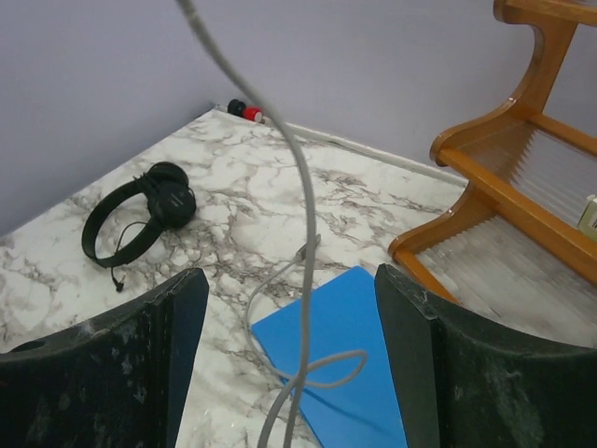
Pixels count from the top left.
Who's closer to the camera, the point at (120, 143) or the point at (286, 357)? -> The point at (286, 357)
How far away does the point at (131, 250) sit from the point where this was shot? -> 0.487 m
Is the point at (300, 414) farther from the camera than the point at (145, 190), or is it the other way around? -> The point at (145, 190)
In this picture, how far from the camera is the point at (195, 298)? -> 0.134 m
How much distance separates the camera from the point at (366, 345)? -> 0.391 m
